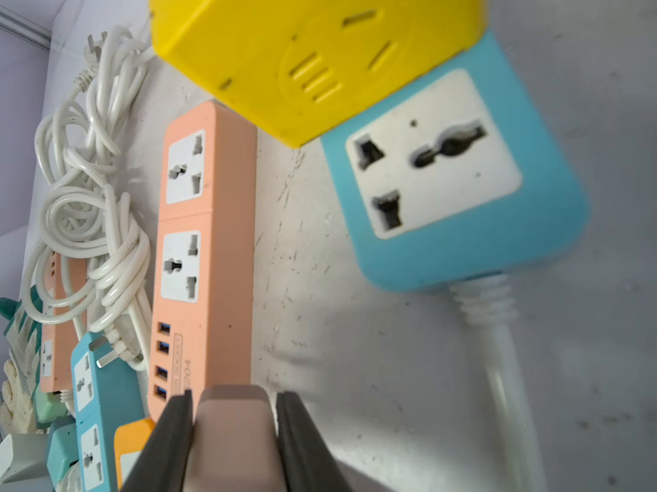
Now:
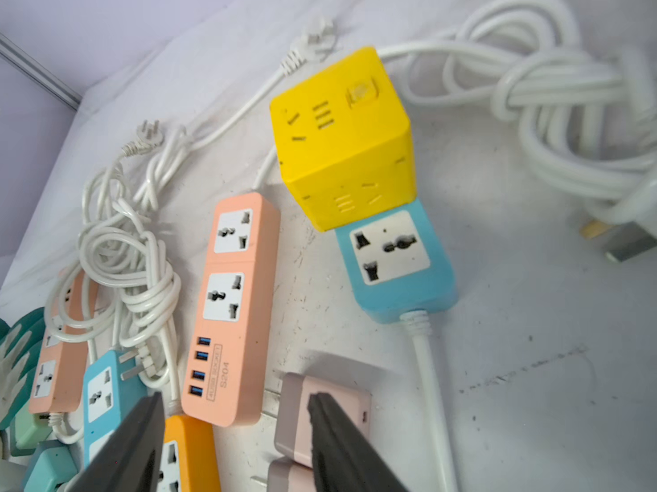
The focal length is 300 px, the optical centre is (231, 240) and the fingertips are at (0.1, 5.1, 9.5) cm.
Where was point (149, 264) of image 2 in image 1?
[108, 227]
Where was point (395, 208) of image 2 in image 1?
[436, 68]
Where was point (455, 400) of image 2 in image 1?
[567, 436]
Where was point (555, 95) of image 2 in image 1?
out of view
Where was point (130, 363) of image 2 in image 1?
[107, 347]
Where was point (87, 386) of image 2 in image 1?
[74, 371]
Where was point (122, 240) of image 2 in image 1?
[82, 200]
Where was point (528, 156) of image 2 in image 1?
out of view
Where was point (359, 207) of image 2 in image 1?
[352, 83]
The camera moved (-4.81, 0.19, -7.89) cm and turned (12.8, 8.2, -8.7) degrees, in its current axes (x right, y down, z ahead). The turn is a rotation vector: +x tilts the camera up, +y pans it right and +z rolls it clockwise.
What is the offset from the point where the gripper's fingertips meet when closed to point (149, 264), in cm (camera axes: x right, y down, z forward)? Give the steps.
In image 1: (108, 227)
Lens distortion: small
With the camera's turn undone = (108, 227) rotated by (-12.8, -8.2, 8.7) degrees = (51, 272)
Parallax in x = 51 - 149 = -98 px
Pixels from centre = 51 - 231 = -180 px
Depth = (focal length * move right - pixels from centre * move ahead) / parallax = (300 * (-4.81) - (-180) * (-7.89)) / (-98) = (-1443 - 1420.2) / (-98) = -2863.2 / (-98) = 29.2 cm
Right of the camera: about -7.9 cm
Down from the camera: about 2.1 cm
Offset = (right, down, depth) - fingertips = (-7.9, 2.1, 29.2) - (0.1, 5.1, 9.5) = (-8.0, -3.0, 19.7) cm
Between the fingers? no
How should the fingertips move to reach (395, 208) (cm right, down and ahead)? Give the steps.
In image 1: (436, 68)
Lens distortion: small, but non-square pixels can throw off triangulation
Estimated depth: about 17.6 cm
Right of the camera = (x - centre x) * depth / focal length = (395 - 231) * 17.6 / 300 = 9.6 cm
Down from the camera = (y - centre y) * depth / focal length = (208 - 240) * 17.6 / 300 = -1.9 cm
Offset = (right, down, depth) - fingertips = (9.6, -1.9, 17.6) - (0.1, 5.1, 9.5) = (9.5, -7.0, 8.1) cm
Between the fingers? no
